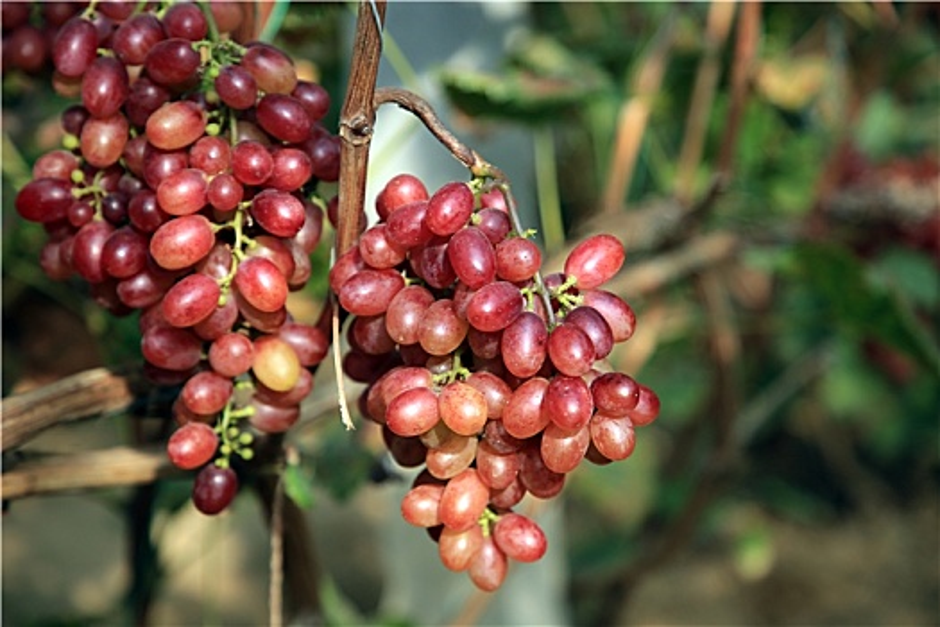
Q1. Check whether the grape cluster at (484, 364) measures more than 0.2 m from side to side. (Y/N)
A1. N

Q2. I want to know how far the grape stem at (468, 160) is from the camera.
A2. About 0.535 m.

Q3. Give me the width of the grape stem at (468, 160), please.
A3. Somewhere near 0.005 m.

